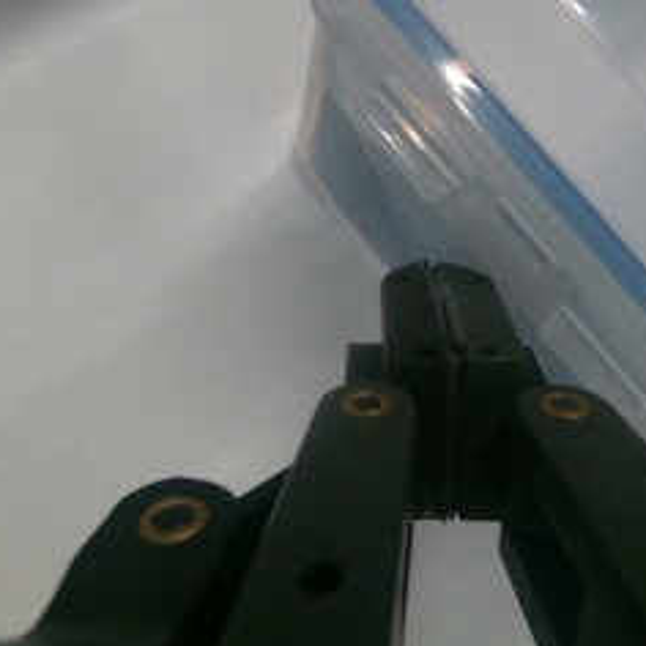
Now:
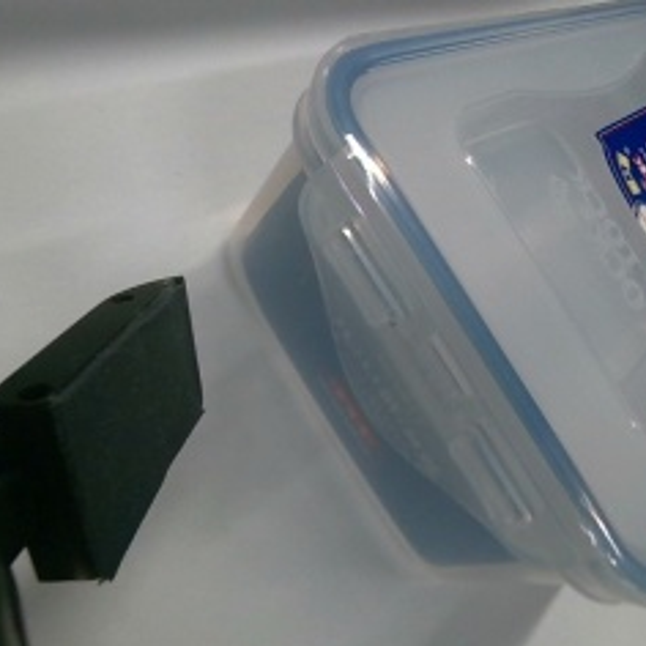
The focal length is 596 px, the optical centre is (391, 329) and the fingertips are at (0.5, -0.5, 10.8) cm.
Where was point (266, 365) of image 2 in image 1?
[357, 266]
